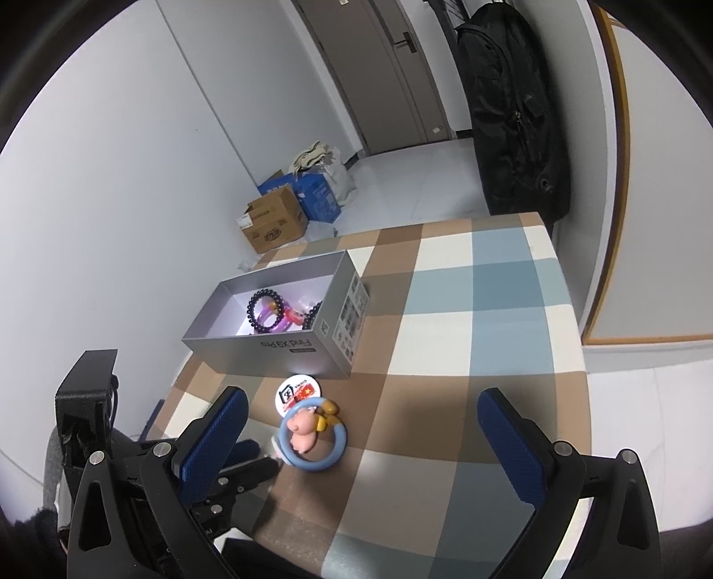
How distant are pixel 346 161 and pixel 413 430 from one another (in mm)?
2434

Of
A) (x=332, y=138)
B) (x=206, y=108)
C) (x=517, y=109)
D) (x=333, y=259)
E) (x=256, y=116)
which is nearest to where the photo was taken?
(x=333, y=259)

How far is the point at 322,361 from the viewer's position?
0.676 ft

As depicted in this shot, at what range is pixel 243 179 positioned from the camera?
1.21 metres

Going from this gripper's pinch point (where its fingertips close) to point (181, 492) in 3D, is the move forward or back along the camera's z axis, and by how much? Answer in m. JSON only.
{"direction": "back", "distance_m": 0.080}

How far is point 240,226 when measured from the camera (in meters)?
1.13

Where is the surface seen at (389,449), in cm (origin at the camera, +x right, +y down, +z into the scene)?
(1.7, 9.2, 16.5)

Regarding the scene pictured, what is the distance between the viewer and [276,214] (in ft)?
3.63

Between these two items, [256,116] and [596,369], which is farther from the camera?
[256,116]

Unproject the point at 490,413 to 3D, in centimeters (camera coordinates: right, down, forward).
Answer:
(4.7, 3.8, 8.9)

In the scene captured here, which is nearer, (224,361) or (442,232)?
(224,361)

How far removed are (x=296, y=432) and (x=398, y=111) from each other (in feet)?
8.30

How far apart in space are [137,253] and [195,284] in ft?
1.00

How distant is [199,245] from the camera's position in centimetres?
101.6

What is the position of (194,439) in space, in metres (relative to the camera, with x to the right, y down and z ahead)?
(-0.051, 0.039, 0.065)

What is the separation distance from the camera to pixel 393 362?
215 mm

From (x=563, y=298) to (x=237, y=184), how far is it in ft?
4.64

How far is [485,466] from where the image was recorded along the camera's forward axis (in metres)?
0.13

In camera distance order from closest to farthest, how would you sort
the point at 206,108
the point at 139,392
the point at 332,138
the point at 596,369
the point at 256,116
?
the point at 596,369 → the point at 139,392 → the point at 206,108 → the point at 256,116 → the point at 332,138

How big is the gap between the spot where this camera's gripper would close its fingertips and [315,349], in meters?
0.07

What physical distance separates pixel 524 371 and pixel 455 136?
2.45 metres

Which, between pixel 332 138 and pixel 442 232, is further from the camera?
pixel 332 138

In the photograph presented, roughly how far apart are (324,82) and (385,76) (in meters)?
0.55

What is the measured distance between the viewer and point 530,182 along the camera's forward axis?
1.140ft

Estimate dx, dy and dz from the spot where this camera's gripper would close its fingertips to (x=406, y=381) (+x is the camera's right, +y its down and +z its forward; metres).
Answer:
(0.031, 0.017, 0.069)

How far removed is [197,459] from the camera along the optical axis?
2.37 inches

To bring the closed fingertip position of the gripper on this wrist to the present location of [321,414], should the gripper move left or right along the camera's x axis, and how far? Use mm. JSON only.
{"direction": "left", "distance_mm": 33}
